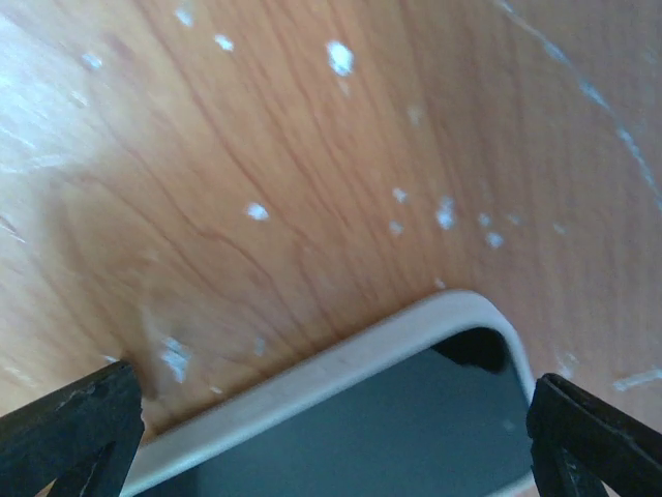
Query: How distant is the spot at pixel 626,396 from the spot at pixel 482,184?
1. 5 centimetres 2. 10 centimetres 3. 40 centimetres 4. 20 centimetres
Result: 2.
Query: how far is the spot at pixel 244,451 from the spot at pixel 369,167 in real life
1. 3 centimetres 2. 16 centimetres 3. 7 centimetres 4. 36 centimetres
Result: 3.
Query: The spot at pixel 593,464 from the spot at pixel 324,424, distance?
1. 6 centimetres 2. 12 centimetres 3. 25 centimetres 4. 52 centimetres
Result: 1.
Query: Please report the distance between the lens and the spot at pixel 626,396.
1. 13 centimetres 2. 1 centimetre 3. 3 centimetres 4. 6 centimetres
Result: 1.
Query: How far from the camera would you say the spot at pixel 324,424 is?
1. 10 centimetres 2. 7 centimetres
Result: 1.
